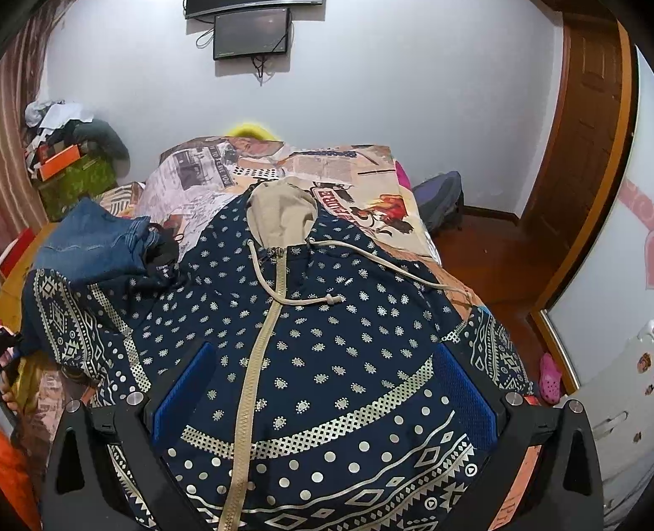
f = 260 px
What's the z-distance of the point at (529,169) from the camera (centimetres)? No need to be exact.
149 cm
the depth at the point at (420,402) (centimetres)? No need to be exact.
19 cm
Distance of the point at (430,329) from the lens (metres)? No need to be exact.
0.27 m
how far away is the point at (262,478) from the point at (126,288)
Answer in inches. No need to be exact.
12 in
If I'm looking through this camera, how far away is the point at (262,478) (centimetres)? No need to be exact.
14 cm
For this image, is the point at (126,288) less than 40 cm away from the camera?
yes
